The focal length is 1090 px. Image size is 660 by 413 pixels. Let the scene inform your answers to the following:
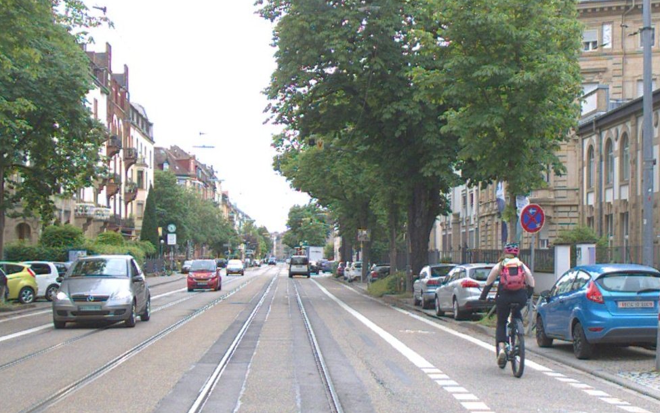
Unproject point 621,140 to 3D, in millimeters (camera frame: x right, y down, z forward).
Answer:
(13535, -2918, 50545)

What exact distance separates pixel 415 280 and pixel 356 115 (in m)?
7.21

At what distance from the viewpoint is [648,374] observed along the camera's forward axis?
48.7 feet

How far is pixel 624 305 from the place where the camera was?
16807 mm

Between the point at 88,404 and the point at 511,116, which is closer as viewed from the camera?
the point at 88,404

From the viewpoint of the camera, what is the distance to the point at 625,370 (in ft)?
50.9

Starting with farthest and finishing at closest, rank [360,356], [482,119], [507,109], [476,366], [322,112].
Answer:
1. [322,112]
2. [507,109]
3. [482,119]
4. [360,356]
5. [476,366]

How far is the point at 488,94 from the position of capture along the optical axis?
2659 cm

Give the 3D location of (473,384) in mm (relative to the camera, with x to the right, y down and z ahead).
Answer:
(1769, 2091, 13357)

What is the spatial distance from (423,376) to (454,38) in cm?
1300

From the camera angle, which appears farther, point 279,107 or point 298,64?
point 279,107

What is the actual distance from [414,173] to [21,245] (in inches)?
1074

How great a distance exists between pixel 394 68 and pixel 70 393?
3050 centimetres

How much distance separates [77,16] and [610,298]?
21890 millimetres

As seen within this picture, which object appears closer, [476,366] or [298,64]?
[476,366]

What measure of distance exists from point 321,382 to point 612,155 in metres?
40.5

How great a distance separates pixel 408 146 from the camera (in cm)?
4239

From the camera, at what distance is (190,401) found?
11.6 m

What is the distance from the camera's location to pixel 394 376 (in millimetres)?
14170

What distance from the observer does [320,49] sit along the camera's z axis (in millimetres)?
43596

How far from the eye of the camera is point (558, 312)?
18824 mm

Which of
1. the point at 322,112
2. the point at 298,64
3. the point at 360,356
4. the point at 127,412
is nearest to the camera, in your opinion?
the point at 127,412

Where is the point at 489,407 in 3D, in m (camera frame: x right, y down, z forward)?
(1.68, 2.01, 11.42)
